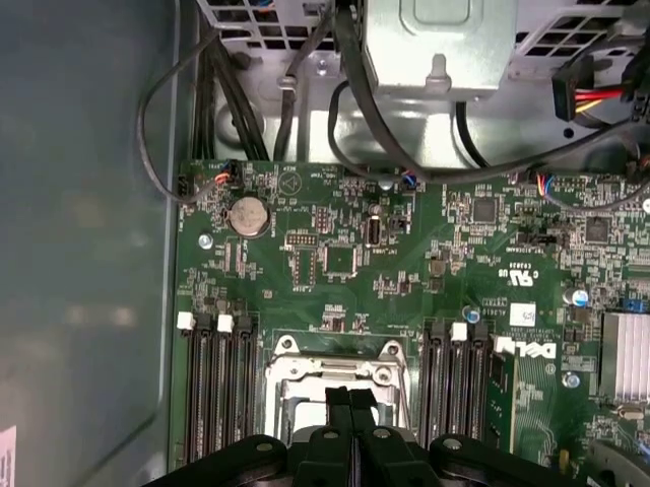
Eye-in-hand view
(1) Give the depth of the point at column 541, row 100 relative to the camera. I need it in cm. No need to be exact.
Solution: 22cm.
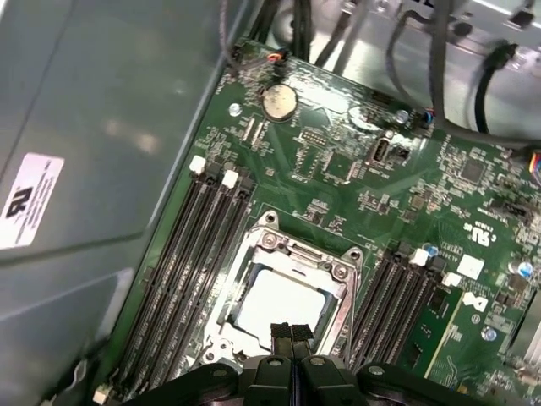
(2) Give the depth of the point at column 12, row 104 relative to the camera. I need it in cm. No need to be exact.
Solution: 8cm.
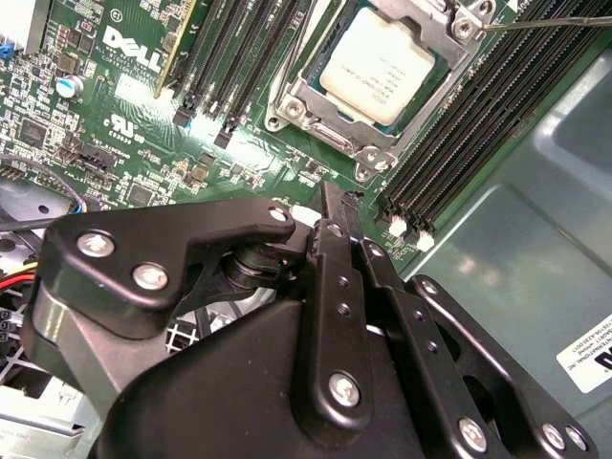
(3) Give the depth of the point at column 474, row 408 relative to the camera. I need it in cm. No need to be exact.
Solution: 7cm.
